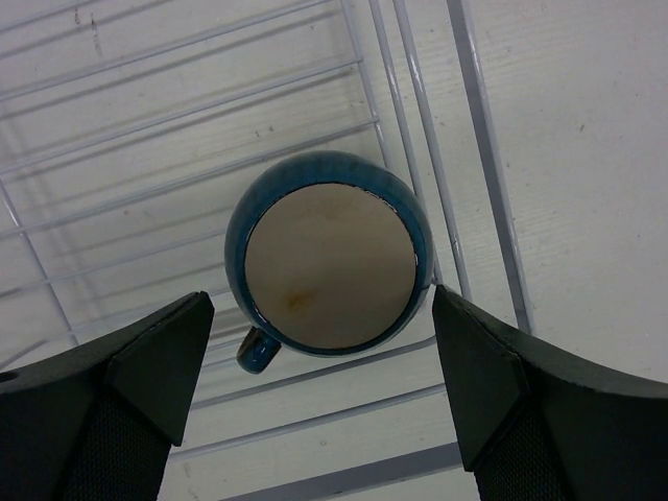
<question>Is the dish rack at 119,200 a place that the light-blue mug reaches by moving closer to the camera or farther from the camera? Return JSON.</question>
<answer>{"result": "farther"}</answer>
<question>From this view, does the light-blue mug appear wider than 2 inches? Return JSON.</question>
<answer>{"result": true}</answer>
<question>Versus the dish rack at 119,200, is the light-blue mug further right or further left in the image? Return JSON.</question>
<answer>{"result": "right"}</answer>
